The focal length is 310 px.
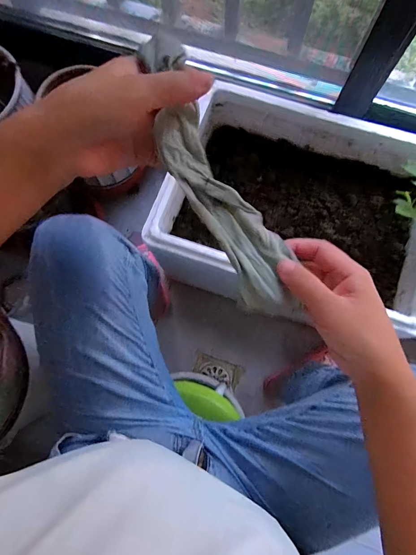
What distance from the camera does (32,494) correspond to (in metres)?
0.178

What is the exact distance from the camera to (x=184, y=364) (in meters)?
0.784

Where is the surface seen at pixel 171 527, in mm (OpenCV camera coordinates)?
(-22, 149, 186)

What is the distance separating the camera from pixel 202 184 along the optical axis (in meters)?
0.240

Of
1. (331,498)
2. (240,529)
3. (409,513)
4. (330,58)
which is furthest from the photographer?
(330,58)

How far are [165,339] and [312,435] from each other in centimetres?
46.3

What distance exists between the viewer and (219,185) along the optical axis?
0.246 metres

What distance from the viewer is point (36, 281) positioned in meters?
0.394

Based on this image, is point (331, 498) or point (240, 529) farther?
point (331, 498)

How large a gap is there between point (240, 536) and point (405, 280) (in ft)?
1.705

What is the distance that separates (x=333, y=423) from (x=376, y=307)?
223 mm

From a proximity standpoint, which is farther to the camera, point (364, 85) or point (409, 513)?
point (364, 85)

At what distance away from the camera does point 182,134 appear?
230 mm

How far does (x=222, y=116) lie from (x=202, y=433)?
58.9 cm

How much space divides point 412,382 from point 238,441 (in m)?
0.300

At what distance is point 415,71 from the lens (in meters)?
0.672

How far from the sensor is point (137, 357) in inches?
17.22

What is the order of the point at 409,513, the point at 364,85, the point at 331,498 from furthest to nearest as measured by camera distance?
1. the point at 364,85
2. the point at 331,498
3. the point at 409,513

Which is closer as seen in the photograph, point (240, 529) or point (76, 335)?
point (240, 529)

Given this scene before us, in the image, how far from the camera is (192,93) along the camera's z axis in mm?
208

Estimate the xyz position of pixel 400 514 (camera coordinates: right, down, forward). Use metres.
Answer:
(0.150, 0.185, 0.244)

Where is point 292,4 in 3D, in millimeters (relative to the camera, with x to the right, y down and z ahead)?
(174, -560, 644)

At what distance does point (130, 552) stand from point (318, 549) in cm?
36.8
